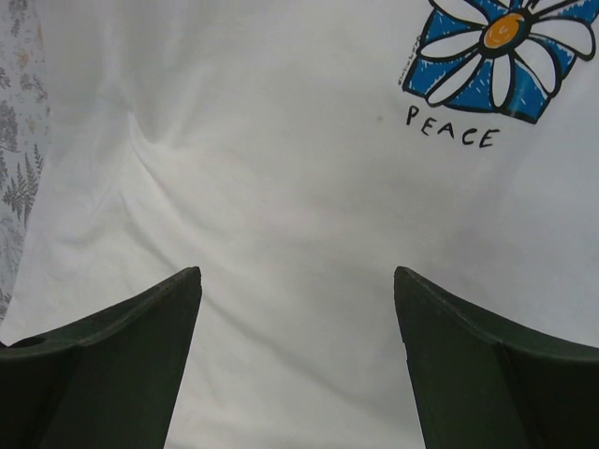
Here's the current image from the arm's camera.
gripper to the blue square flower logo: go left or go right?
Right.
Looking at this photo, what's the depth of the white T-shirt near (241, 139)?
About 9.6 inches.
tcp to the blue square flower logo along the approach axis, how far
About 3.6 inches.
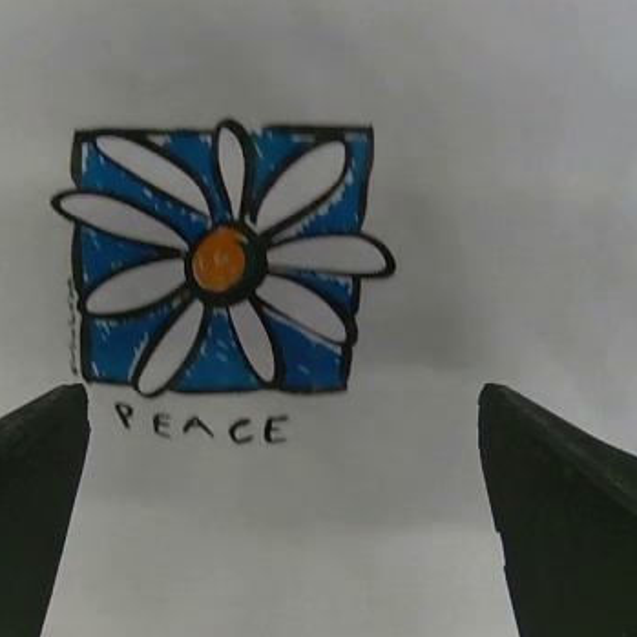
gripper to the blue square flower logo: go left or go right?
Left.
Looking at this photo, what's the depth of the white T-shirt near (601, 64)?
About 6.4 inches.
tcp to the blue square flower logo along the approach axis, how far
About 1.9 inches.
